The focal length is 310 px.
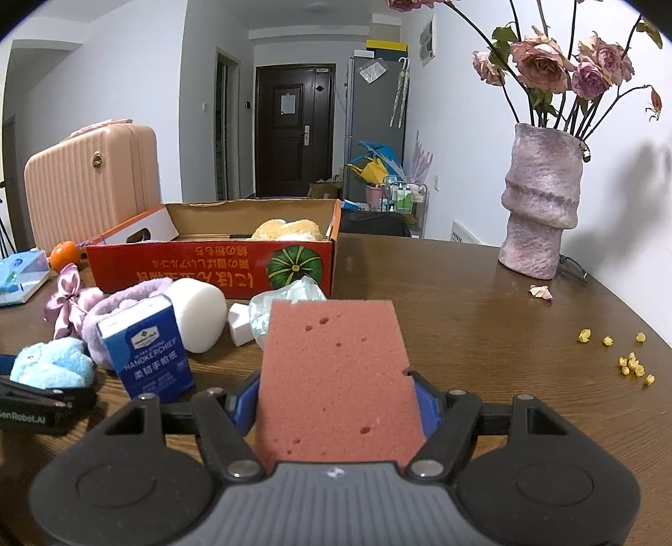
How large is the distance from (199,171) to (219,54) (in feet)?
4.87

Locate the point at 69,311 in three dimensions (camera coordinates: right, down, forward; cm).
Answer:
(-26.4, 0.8, 22.5)

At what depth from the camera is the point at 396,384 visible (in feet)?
0.41

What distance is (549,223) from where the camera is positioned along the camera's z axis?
1.237ft

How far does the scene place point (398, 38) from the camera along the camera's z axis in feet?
8.18

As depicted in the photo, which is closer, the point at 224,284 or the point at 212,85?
the point at 224,284

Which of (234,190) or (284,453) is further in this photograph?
(234,190)

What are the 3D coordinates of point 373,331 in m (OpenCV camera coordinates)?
(0.017, 0.013, 0.147)

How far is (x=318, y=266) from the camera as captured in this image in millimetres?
316

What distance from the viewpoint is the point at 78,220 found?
0.41m

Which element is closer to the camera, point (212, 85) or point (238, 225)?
point (238, 225)

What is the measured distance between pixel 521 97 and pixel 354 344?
1.04 meters

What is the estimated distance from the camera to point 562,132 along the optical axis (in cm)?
30.9

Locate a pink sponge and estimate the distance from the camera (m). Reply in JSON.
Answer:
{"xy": [336, 378], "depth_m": 0.125}

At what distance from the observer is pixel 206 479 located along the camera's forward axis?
5.0 cm

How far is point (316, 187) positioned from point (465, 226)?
3.08 meters

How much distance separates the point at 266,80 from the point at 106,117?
2.56 meters

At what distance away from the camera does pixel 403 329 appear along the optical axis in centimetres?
30.1
